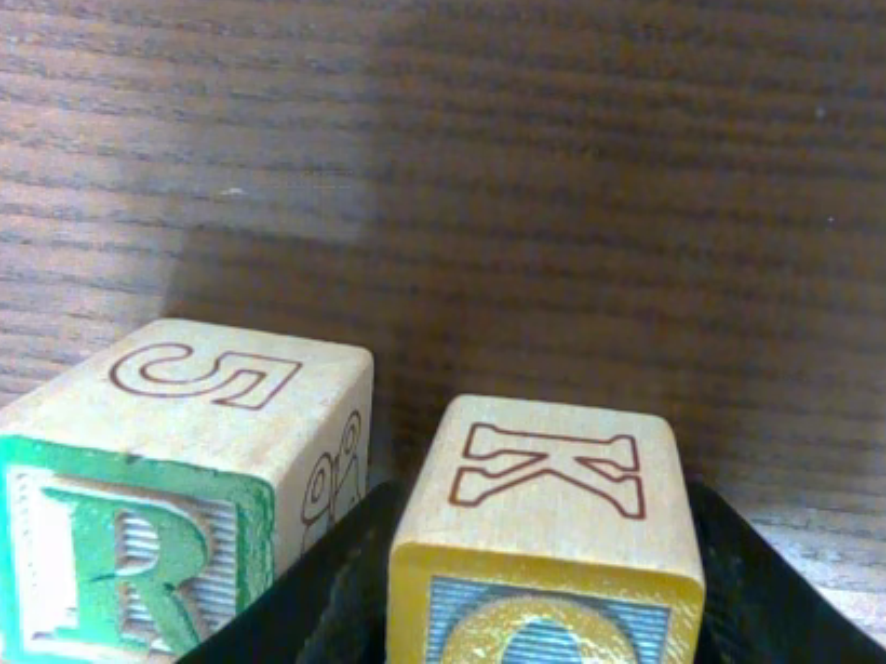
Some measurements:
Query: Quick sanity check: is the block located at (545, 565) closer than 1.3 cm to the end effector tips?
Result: Nope.
